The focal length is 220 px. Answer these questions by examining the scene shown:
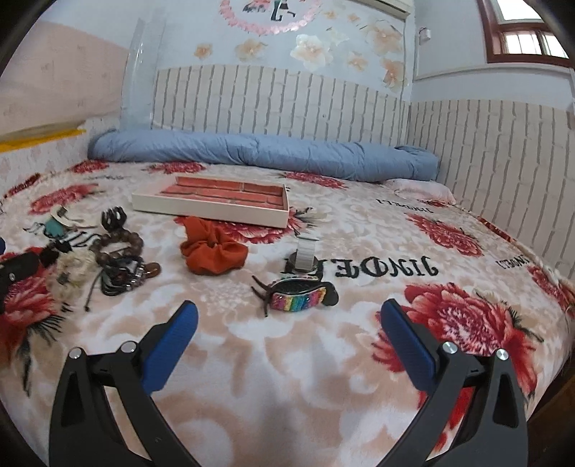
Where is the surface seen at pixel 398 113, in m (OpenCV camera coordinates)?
(0.804, -0.897, 1.298)

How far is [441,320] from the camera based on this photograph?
7.88 inches

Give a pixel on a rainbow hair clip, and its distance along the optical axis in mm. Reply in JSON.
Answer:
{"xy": [297, 296], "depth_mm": 207}

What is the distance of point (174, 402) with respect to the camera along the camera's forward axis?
9.9 cm

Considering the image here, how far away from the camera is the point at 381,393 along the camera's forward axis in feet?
0.418

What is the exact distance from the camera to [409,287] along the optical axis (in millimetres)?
275

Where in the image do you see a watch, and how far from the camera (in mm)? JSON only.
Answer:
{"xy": [304, 258], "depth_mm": 258}

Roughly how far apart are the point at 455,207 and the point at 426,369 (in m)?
1.177

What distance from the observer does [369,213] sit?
0.577 m

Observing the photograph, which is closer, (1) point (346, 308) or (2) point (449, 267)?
(1) point (346, 308)

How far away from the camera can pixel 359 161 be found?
39.51 inches

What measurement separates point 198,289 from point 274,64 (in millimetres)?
1460

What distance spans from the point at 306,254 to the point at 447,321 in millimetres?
194

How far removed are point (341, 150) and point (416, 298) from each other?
3.094ft

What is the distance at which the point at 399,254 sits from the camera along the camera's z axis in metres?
0.373

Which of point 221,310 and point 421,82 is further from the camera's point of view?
point 421,82

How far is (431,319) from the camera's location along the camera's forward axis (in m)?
0.202

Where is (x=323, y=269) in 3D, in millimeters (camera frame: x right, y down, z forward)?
(49, 47, 308)

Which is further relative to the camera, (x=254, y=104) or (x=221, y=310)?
(x=254, y=104)
